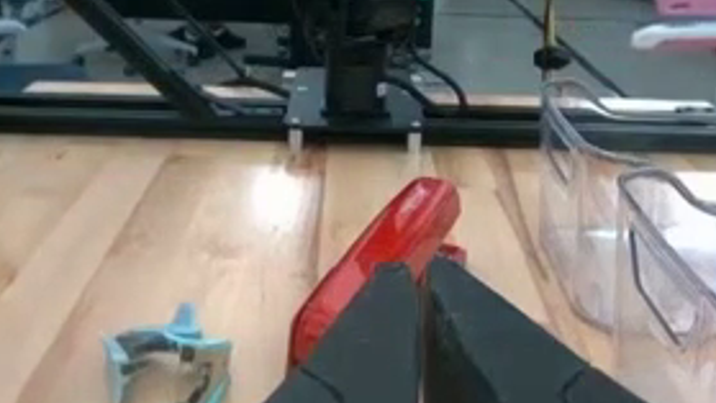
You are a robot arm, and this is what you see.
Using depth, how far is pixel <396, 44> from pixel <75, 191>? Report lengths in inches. ~12.1 inches
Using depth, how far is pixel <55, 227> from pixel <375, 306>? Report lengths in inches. ~21.0 inches
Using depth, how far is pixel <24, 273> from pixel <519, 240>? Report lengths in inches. ~12.9 inches
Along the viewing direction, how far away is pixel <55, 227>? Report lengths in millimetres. ~578 millimetres
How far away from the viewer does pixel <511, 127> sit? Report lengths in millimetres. ~776 millimetres
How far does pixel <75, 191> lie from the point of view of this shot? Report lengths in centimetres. ~63.8 centimetres
